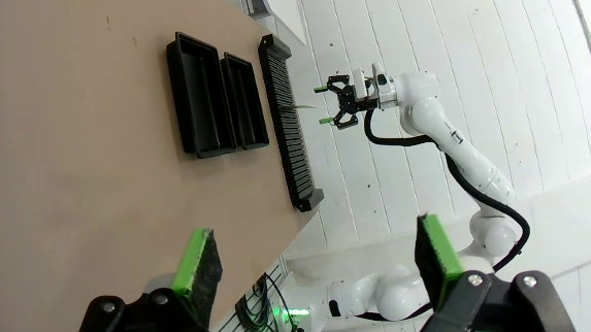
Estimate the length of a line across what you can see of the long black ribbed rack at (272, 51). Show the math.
Real size ≈ 47.0 cm
Edge pixels: (269, 35), (310, 209)
Size in the image = √((310 − 269)² + (209 − 35)²) = 179 px
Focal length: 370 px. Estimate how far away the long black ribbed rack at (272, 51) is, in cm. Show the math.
Distance = focal length × real size / size in the image = 370 × 47.0 / 179 = 97.2 cm
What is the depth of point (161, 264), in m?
0.39
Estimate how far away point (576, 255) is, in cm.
174.7
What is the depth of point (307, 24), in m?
2.21
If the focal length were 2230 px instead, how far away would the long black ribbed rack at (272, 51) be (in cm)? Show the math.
Distance = focal length × real size / size in the image = 2230 × 47.0 / 179 = 585.5 cm
